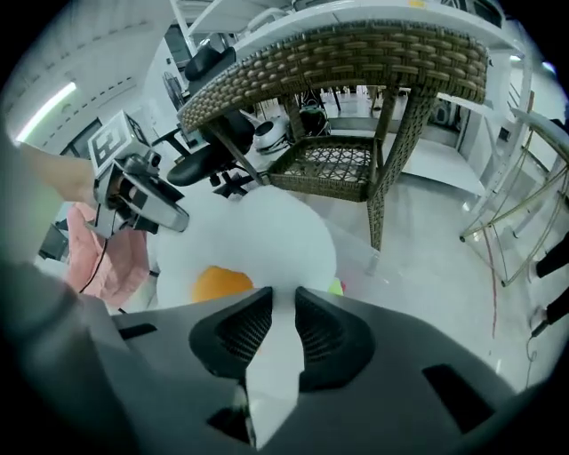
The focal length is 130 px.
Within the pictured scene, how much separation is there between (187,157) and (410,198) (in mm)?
1511

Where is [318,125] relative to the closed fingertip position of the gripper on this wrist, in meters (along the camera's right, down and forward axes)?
(0.255, -0.796, 0.754)

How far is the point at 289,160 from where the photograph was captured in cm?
55.7

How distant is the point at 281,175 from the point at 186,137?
4016mm

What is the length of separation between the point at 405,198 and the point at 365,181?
63.2 cm

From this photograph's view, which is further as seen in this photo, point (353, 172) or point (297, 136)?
point (297, 136)

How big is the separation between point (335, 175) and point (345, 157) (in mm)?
139

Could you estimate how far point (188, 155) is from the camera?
31.02 inches

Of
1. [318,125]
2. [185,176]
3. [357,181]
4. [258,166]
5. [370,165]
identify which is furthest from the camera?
[258,166]

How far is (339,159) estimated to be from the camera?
50.0 centimetres

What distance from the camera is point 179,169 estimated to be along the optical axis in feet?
2.125

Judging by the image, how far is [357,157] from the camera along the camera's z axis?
0.478 metres

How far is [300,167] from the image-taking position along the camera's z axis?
0.531 meters

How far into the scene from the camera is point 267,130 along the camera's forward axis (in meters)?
0.958

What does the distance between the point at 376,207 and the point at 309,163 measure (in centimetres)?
32.4

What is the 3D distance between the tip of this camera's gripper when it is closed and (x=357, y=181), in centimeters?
37.8

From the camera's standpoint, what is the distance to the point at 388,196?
725 mm

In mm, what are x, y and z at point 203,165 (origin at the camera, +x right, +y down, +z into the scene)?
(-375, -270, 529)

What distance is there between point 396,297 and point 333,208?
1.827ft

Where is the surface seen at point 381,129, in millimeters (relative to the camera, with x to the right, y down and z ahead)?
(434, -432, 454)

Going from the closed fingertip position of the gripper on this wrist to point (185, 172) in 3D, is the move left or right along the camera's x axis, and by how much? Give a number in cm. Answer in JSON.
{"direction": "left", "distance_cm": 49.8}

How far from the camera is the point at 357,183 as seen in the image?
355mm

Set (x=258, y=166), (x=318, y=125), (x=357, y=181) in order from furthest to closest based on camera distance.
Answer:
(x=258, y=166) > (x=318, y=125) > (x=357, y=181)

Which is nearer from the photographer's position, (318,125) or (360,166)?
(360,166)

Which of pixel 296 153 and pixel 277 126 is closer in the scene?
pixel 296 153

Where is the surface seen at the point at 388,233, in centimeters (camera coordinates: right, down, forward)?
(53.0, 4.3, 59.2)
